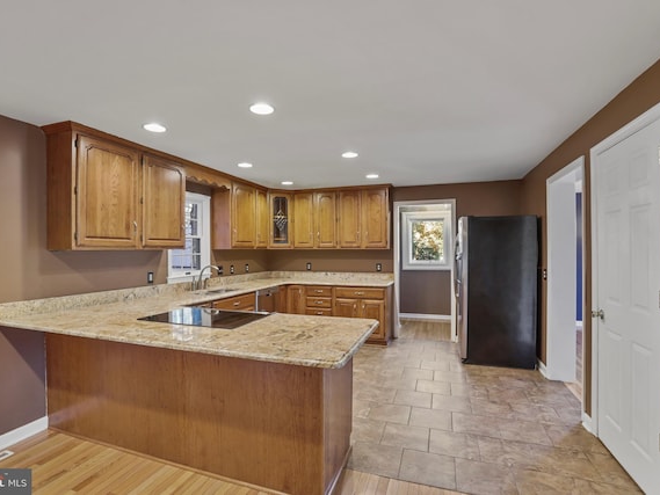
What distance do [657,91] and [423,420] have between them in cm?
255

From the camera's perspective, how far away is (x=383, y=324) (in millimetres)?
4989

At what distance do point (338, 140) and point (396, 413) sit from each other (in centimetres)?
235

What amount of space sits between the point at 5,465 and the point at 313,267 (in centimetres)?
432

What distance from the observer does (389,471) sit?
87.2 inches

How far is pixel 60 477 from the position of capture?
212 cm

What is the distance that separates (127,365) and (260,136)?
78.0 inches

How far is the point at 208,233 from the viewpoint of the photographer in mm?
4709

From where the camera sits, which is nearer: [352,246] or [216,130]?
[216,130]

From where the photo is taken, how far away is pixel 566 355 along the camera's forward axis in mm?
3718

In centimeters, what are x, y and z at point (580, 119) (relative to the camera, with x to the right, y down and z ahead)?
(182, -93, 266)

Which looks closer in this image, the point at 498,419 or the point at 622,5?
the point at 622,5

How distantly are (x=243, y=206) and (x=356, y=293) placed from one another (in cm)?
200

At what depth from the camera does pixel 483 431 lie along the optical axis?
8.81ft

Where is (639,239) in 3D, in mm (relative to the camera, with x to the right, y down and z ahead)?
(1742, -46, 2069)

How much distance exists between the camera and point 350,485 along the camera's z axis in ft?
6.84

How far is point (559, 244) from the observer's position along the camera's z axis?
145 inches

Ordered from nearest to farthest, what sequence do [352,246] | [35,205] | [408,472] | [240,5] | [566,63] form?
[240,5]
[566,63]
[408,472]
[35,205]
[352,246]

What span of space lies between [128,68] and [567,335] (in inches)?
170

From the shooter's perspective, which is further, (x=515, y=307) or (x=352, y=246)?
(x=352, y=246)

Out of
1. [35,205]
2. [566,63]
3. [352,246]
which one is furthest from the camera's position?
[352,246]

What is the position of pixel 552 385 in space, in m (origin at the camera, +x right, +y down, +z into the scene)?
(2.19, 1.36, 3.60)

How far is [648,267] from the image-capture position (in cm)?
198
